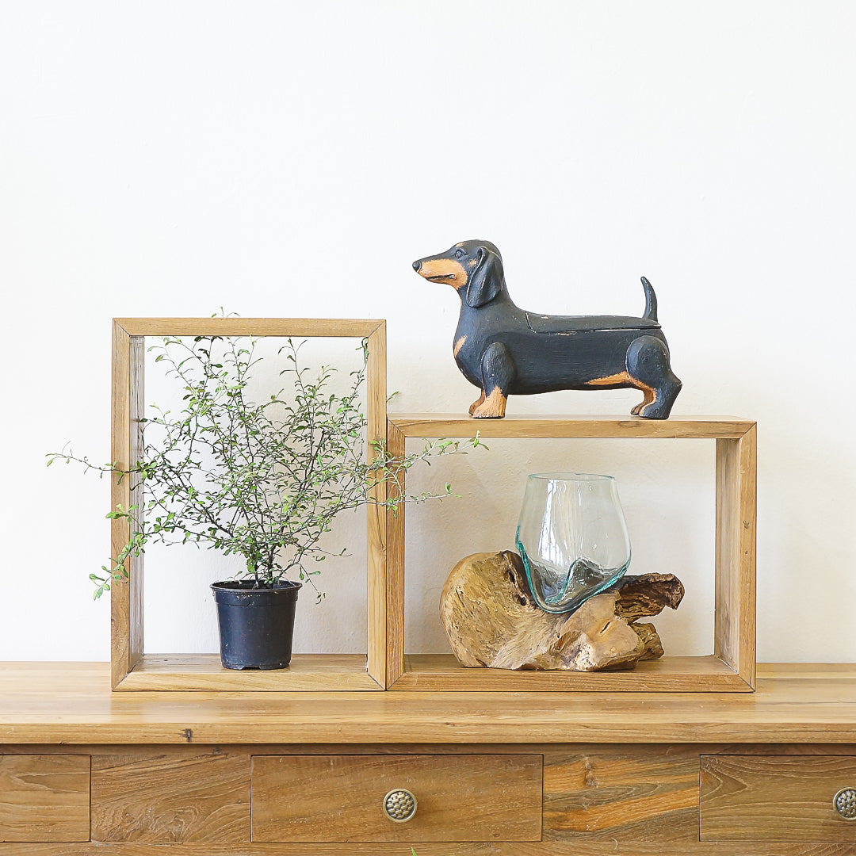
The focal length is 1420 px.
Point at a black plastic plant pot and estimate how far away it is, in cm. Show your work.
Pixel: (255, 623)
Endpoints: (254, 580), (257, 667)
Span in the image = sqrt((257 - 254)**2 + (667 - 580)**2) = 87 px
True span ~ 9.9 cm
Depth = focal length * true span / span in the image = 1420 * 9.9 / 87 = 161.6 cm
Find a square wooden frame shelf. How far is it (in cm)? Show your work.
Pixel: (126, 494)
Endpoints: (226, 318), (246, 687)
Span in the image = sqrt((246 - 226)**2 + (687 - 318)**2) = 370 px
True span ~ 41.6 cm
Depth = focal length * true span / span in the image = 1420 * 41.6 / 370 = 159.7 cm
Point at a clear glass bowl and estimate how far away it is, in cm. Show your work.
Pixel: (571, 537)
Endpoints: (568, 611), (574, 472)
Span in the image = sqrt((574 - 568)**2 + (611 - 472)**2) = 139 px
True span ~ 15.9 cm
Depth = focal length * true span / span in the image = 1420 * 15.9 / 139 = 162.4 cm
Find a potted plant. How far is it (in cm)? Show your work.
Pixel: (254, 483)
Endpoints: (223, 664), (288, 342)
Span in the image = sqrt((288 - 223)**2 + (664 - 342)**2) = 328 px
True span ~ 38.7 cm
Depth = focal length * true span / span in the image = 1420 * 38.7 / 328 = 167.5 cm
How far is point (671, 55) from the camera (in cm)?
180.4
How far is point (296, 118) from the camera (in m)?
1.798
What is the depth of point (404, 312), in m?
1.801
